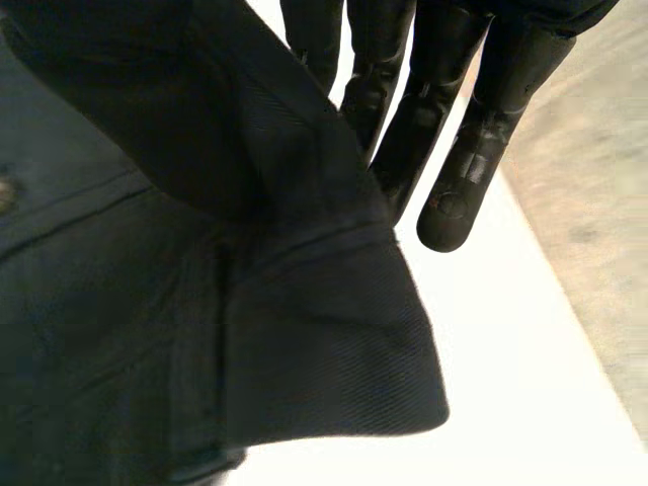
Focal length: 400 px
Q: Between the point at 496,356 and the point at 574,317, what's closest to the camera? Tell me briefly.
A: The point at 496,356, by the look of it.
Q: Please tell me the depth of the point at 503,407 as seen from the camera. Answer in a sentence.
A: It's about 445 mm away.
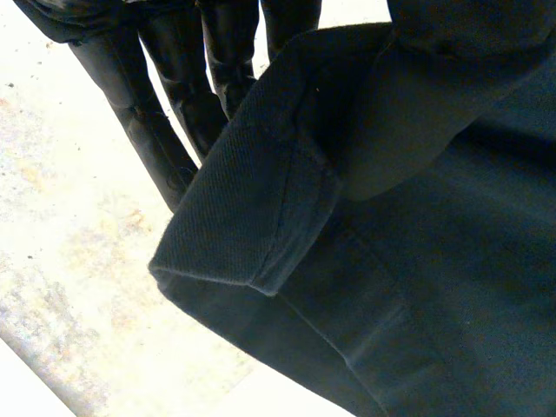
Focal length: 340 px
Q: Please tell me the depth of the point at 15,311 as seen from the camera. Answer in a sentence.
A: It's about 627 mm away.
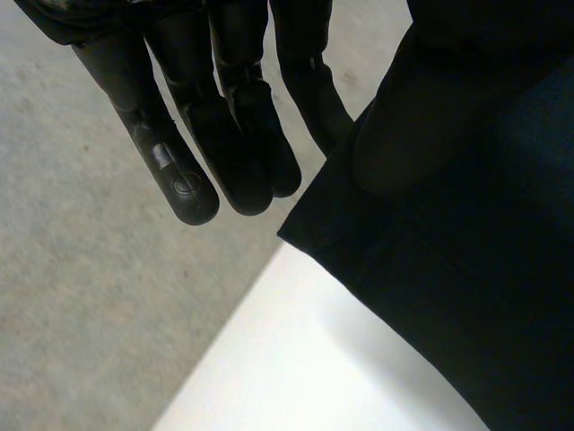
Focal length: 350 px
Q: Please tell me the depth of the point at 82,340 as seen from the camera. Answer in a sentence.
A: It's about 505 mm away.
